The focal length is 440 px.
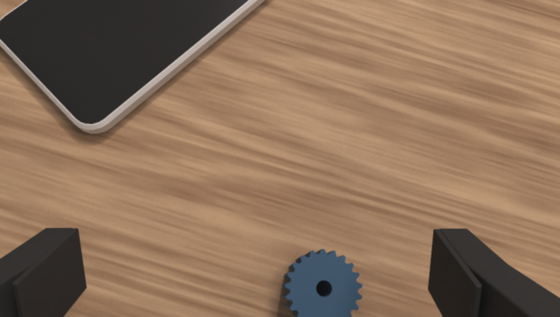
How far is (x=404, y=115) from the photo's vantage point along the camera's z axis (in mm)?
203

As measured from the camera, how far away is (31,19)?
0.197m

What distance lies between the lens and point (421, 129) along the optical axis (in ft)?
0.660

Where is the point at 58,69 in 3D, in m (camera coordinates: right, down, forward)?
(-0.097, -0.039, 0.191)

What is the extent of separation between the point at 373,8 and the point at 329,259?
0.129 meters

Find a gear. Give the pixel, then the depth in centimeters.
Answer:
(333, 286), 15.8 centimeters

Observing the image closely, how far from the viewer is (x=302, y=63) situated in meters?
0.208

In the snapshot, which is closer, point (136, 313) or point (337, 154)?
point (136, 313)

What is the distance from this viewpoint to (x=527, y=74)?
8.36 inches

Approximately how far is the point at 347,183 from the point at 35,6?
16.3cm

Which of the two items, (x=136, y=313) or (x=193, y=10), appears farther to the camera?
(x=193, y=10)

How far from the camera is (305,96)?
20.3 cm

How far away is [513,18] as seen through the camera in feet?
0.725

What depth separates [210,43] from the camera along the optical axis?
205 mm

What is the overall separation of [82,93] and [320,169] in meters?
0.108

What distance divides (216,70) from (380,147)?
3.29 inches

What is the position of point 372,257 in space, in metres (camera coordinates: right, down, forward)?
(0.039, 0.041, 0.184)
